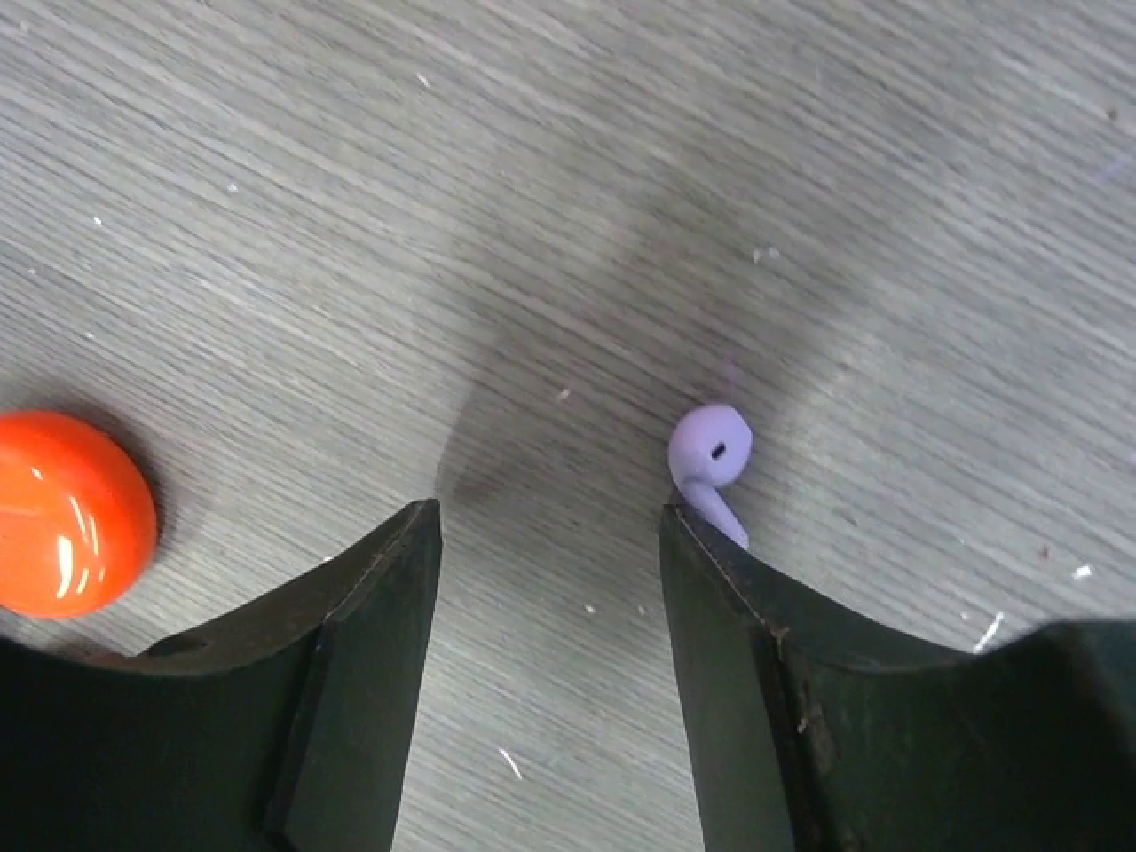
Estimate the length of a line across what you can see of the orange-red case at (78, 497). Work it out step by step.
True span ≈ 4.6 cm
Opposite edges: (78, 419), (78, 616)
Apparent span = 616 - 419 = 197 px
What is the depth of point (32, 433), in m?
0.148
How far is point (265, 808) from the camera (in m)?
0.066
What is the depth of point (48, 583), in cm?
15.4
